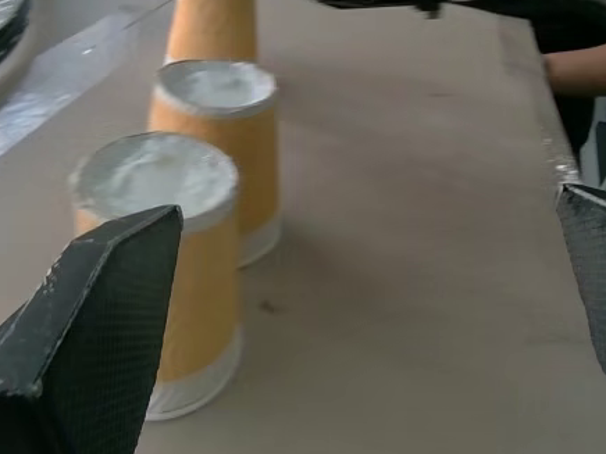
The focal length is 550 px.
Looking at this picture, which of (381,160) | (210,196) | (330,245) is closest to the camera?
(210,196)

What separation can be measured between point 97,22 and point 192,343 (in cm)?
33.6

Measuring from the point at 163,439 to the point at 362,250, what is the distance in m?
0.129

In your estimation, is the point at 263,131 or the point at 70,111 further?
the point at 70,111

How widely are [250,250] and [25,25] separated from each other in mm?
273

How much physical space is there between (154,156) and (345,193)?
0.137 meters

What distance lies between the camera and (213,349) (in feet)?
0.663

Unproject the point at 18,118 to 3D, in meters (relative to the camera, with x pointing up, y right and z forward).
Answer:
(0.062, -0.162, 0.312)

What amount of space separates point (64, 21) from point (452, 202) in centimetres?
32.8

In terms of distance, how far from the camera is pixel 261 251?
0.265 meters

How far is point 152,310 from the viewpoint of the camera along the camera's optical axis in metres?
0.085

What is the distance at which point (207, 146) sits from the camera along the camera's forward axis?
197 millimetres

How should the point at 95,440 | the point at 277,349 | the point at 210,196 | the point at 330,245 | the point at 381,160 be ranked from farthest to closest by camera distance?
the point at 381,160 → the point at 330,245 → the point at 277,349 → the point at 210,196 → the point at 95,440

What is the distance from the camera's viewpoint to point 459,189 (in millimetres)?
324

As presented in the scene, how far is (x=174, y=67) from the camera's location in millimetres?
245

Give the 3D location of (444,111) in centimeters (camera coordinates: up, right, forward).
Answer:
(8.6, 10.5, 40.1)

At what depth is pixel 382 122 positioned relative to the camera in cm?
37.3

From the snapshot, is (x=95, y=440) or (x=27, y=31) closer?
(x=95, y=440)

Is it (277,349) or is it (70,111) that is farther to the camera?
(70,111)

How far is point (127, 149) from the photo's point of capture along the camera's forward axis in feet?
0.630

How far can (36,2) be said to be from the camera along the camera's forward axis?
44.0cm

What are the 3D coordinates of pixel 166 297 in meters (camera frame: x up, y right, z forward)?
(-0.012, -0.023, 0.093)

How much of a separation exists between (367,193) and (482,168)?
0.088m
